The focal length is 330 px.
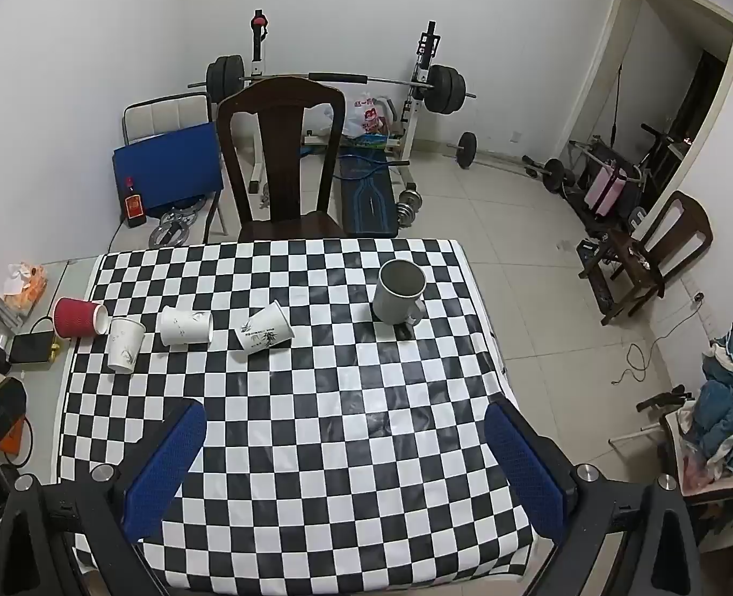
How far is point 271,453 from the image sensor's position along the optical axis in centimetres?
46.1

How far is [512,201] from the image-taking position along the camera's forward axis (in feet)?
7.52

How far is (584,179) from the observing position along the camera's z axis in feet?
8.53

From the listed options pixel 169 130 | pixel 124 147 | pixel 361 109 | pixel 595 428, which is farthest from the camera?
pixel 361 109

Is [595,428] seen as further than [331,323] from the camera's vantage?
Yes

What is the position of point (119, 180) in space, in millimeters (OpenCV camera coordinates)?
(-972, -479, 991)

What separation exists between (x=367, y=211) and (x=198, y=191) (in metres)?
0.89

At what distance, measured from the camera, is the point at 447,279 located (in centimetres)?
71.7

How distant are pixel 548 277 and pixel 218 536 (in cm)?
208.9

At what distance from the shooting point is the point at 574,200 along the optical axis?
243.6 centimetres

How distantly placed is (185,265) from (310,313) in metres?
0.30

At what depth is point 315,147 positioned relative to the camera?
6.955ft

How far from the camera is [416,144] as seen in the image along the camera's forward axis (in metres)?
2.41

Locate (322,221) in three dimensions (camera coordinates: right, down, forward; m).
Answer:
(-0.169, -0.296, 1.252)

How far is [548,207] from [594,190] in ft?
1.59

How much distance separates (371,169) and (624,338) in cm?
197.6

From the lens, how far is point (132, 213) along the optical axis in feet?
3.44

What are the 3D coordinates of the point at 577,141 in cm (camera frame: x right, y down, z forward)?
(195.8, -142.7, 234.1)

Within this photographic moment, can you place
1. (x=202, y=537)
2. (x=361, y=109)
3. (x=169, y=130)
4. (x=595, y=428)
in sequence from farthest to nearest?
(x=361, y=109)
(x=595, y=428)
(x=169, y=130)
(x=202, y=537)

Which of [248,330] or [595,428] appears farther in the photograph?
[595,428]

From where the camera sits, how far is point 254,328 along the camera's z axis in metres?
0.52

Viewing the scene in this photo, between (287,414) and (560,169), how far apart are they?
9.583ft

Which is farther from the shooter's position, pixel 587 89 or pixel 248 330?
pixel 587 89
